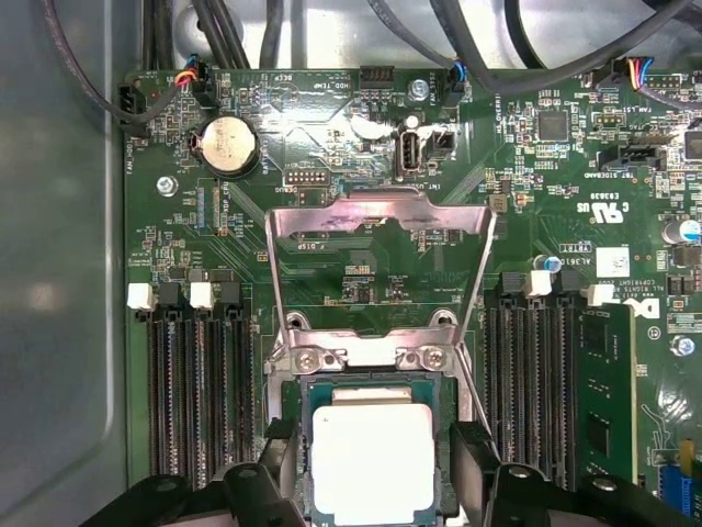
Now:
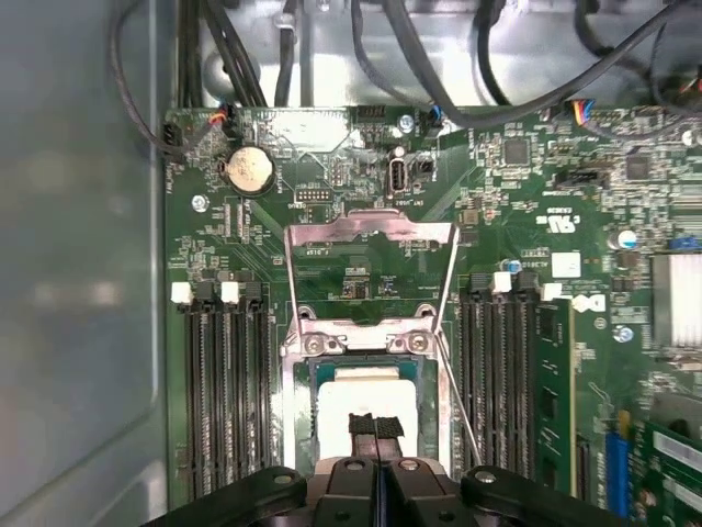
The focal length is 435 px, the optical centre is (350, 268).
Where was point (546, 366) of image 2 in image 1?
[594, 386]
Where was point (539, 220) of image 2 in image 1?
[580, 207]
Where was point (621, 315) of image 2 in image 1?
[679, 323]
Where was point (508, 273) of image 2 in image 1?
[546, 272]
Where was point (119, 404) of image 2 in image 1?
[52, 441]
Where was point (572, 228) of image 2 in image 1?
[619, 218]
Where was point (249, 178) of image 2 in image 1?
[227, 155]
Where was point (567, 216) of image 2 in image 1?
[614, 203]
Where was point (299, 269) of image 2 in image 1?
[289, 267]
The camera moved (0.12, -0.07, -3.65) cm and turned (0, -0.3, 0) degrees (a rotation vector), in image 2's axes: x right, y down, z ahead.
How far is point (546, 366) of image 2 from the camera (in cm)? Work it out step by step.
Same point in image 1: (594, 386)
Lens distortion: small
Without the rotation = (594, 386) rotated by (0, 0.3, 0) degrees = (597, 386)
Disparity in x = 597 − 546 = 51 px
Pixels from centre = 597 − 350 = 247 px
Depth = (focal length × move right − pixels from centre × move ahead) / disparity = (435 × 0.12 − 247 × (-3.65)) / 51 = (52.2 − (-901.55)) / 51 = 953.75 / 51 = 18.7 cm
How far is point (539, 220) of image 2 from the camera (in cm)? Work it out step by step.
Same point in image 1: (580, 207)
Lens distortion: small
Without the rotation = (580, 207) rotated by (0, 0.3, 0) degrees = (583, 207)
Disparity in x = 583 − 539 = 44 px
Pixels from centre = 583 − 350 = 233 px
Depth = (focal length × move right − pixels from centre × move ahead) / disparity = (435 × 0.12 − 233 × (-3.65)) / 44 = (52.2 − (-850.45)) / 44 = 902.65 / 44 = 20.5 cm
